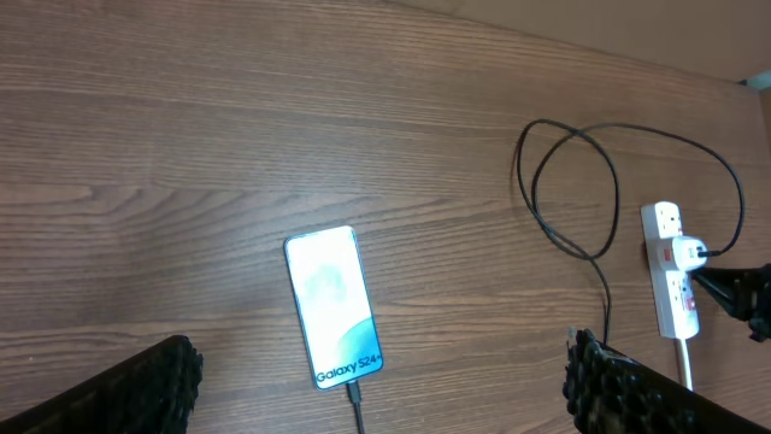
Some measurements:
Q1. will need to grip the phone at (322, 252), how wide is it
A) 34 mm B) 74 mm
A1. B

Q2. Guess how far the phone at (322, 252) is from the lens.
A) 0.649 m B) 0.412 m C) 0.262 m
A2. B

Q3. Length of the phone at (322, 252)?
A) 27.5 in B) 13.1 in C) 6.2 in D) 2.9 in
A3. C

